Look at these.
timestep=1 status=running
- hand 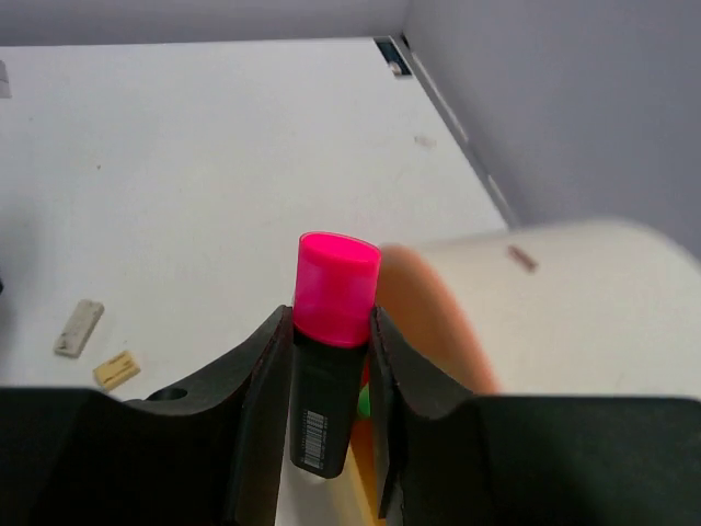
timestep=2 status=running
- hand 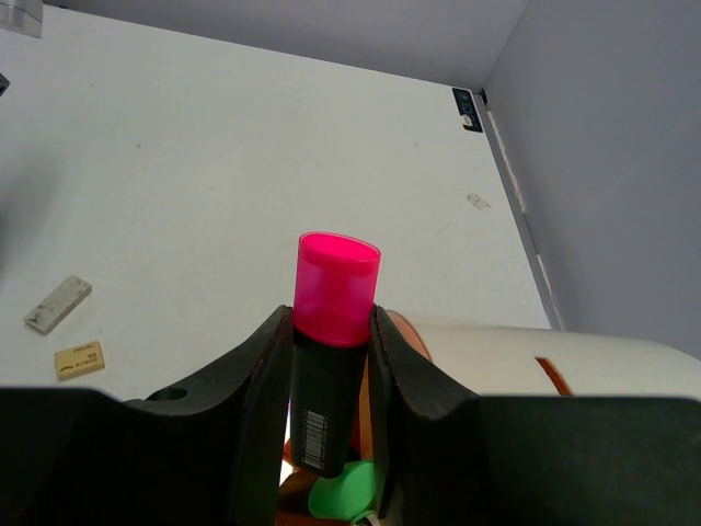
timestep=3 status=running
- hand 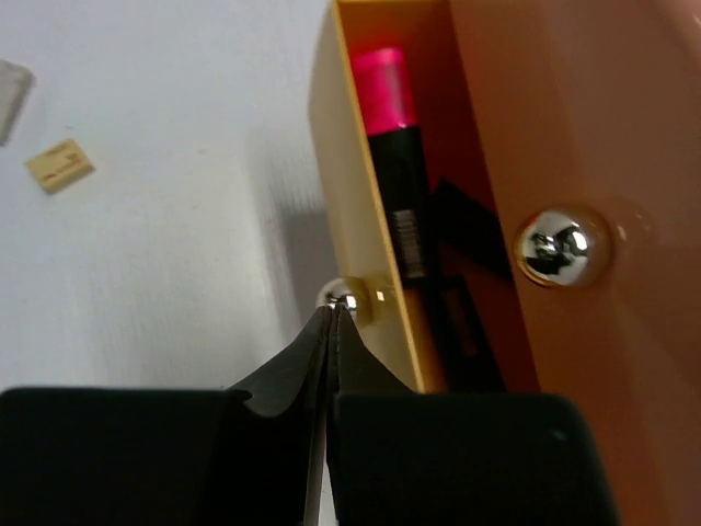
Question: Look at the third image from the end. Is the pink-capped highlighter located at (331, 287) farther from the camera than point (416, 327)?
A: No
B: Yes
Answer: A

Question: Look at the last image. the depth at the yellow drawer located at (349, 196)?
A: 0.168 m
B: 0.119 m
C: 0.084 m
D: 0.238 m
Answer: A

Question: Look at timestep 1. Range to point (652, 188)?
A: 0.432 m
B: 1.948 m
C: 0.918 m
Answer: A

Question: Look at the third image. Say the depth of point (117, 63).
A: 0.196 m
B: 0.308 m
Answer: B

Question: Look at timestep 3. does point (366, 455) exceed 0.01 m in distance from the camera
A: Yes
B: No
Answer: A

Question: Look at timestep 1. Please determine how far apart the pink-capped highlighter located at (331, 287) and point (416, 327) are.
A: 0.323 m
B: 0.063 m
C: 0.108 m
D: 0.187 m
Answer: C

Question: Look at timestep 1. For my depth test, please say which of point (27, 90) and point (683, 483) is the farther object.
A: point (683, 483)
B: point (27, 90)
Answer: B

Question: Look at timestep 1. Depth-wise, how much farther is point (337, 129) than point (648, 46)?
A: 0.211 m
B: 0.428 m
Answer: A

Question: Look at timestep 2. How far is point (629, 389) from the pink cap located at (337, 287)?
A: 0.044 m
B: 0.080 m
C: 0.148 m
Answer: C

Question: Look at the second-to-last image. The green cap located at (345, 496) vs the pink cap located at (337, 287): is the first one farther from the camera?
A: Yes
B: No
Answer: A

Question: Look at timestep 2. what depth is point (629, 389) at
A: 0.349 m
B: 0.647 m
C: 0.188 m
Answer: C

